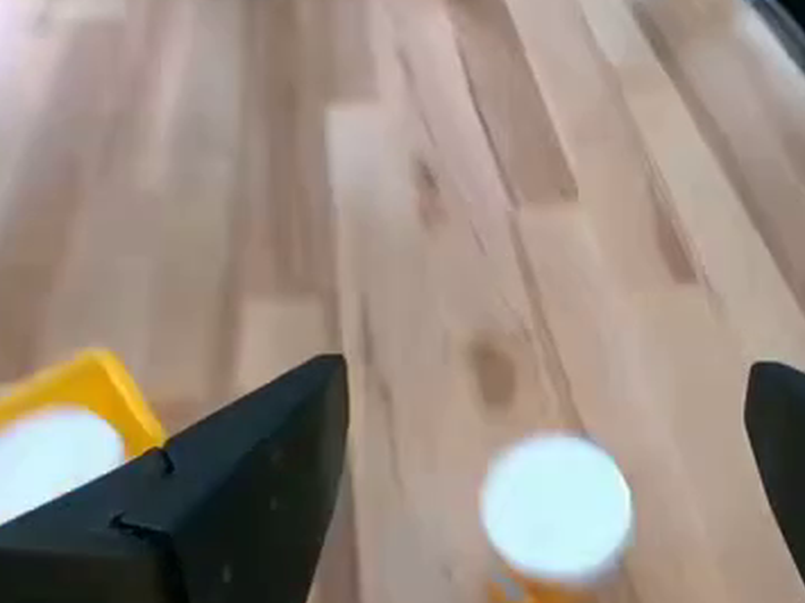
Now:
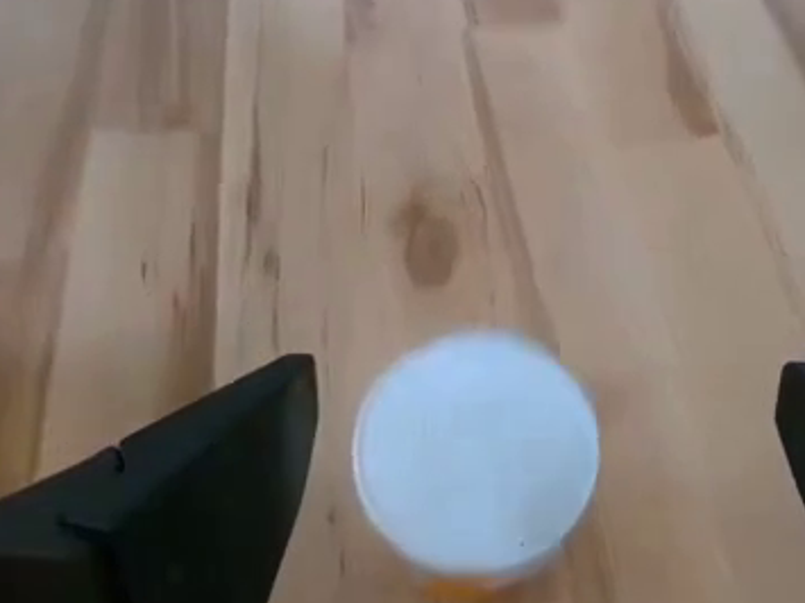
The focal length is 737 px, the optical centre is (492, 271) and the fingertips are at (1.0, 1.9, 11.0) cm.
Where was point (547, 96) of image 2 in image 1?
[572, 259]
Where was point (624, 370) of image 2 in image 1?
[643, 457]
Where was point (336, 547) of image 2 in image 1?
[452, 596]
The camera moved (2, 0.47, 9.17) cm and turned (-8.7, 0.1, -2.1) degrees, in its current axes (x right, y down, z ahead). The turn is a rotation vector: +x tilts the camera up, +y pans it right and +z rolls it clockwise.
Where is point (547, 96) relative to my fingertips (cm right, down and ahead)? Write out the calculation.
In image 1: (572, 259)
Lens distortion: small
With the camera's turn undone = (572, 259) rotated by (8.7, -0.1, 2.1) degrees = (574, 149)
Shift in y = 149 - 96 = 53 px
Pixels from centre = 149 - 271 = -122 px
Depth = (focal length × move down - pixels from centre × move ahead) / shift = (737 × 0.47 - (-122) × 9.17) / 53 = (346.39 - (-1118.74)) / 53 = 1465.13 / 53 = 27.6 cm
Right of the camera = (x - centre x) × depth / focal length = (547 - 492) × 27.6 / 737 = 2.1 cm
Down from the camera = (y - centre y) × depth / focal length = (96 - 271) × 27.6 / 737 = -6.6 cm
From the fingertips = (right, down, depth) - fingertips = (2.1, -6.6, 27.6) - (1.0, 1.9, 11.0) = (1.1, -8.5, 16.6) cm
Between the fingers? no
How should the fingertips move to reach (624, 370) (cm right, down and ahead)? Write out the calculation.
In image 1: (643, 457)
Lens distortion: small, but the parallax is too slight for a reliable depth
Depth ≈ 21.1 cm
Right of the camera = (x - centre x) × depth / focal length = (624 - 492) × 21.1 / 737 = 3.8 cm
Down from the camera = (y - centre y) × depth / focal length = (370 - 271) × 21.1 / 737 = 2.8 cm
From the fingertips = (right, down, depth) - fingertips = (3.8, 2.8, 21.1) - (1.0, 1.9, 11.0) = (2.8, 0.9, 10.1) cm
Between the fingers? no
